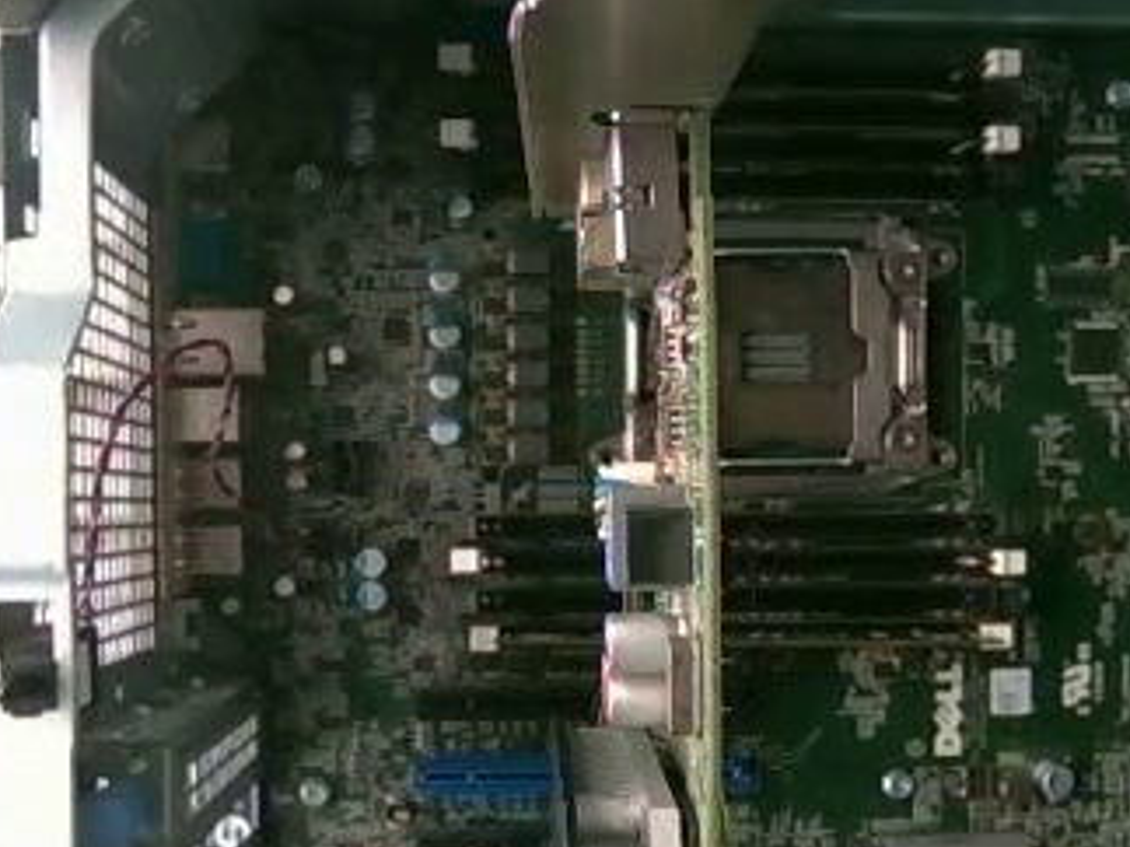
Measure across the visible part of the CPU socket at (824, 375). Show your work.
Physical size ≈ 6.8 cm
Opposite edges: (822, 465), (828, 220)
Apparent size = √((828 − 822)² + (465 − 220)²) = 245 px
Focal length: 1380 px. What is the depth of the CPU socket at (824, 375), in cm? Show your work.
Depth = focal length × physical size / apparent size = 1380 × 6.8 / 245 = 38.3 cm
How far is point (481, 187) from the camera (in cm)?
38.0
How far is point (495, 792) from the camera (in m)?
0.387
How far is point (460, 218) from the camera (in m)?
0.380
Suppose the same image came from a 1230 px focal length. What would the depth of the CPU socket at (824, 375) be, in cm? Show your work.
Depth = focal length × physical size / apparent size = 1230 × 6.8 / 245 = 34.1 cm
